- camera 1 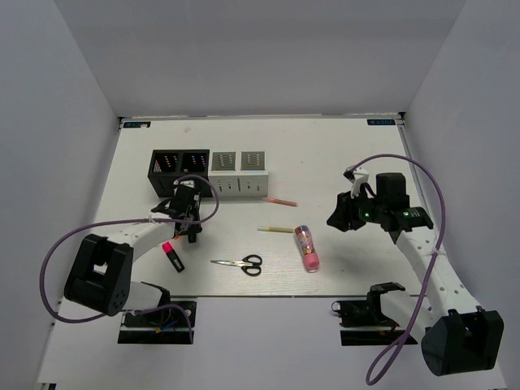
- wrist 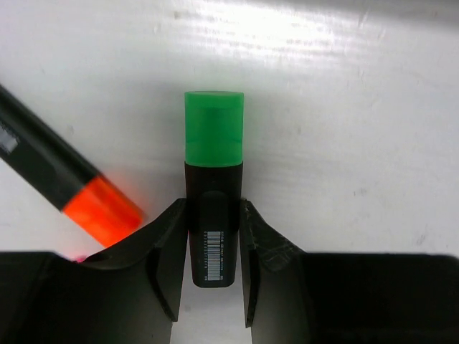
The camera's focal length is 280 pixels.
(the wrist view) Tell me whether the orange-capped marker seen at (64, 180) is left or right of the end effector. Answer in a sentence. Relative to the gripper, the orange-capped marker seen at (64, 180) is on the left.
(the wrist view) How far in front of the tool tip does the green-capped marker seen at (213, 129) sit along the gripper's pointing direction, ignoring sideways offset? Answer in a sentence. The approach depth from the fingertips to the green-capped marker seen at (213, 129) is about 8 mm.
